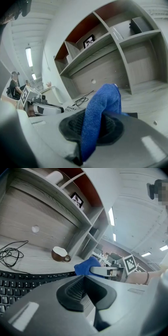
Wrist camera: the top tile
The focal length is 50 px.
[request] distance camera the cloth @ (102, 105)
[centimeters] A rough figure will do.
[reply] 7 cm from the camera.
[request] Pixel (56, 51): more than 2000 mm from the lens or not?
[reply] no
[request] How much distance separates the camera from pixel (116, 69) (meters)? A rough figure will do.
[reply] Depth: 0.31 m.
